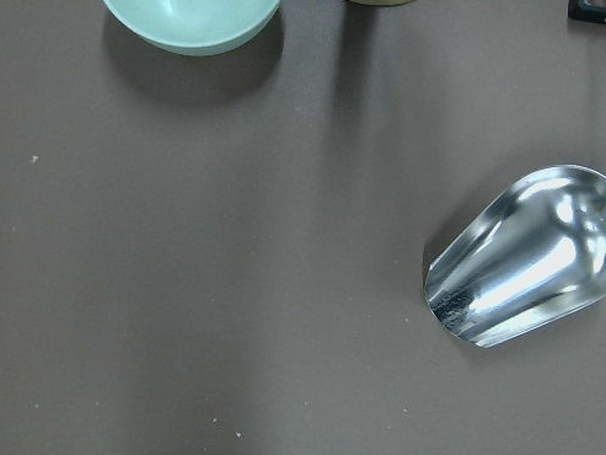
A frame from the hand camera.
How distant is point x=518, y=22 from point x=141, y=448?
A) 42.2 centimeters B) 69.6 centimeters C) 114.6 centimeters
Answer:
A)
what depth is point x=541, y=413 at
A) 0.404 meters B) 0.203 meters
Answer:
A)
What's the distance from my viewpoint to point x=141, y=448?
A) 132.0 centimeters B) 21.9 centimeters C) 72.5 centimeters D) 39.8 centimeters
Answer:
D)
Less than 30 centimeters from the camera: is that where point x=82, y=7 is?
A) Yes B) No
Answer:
B)
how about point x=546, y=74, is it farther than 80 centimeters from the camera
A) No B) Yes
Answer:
A)
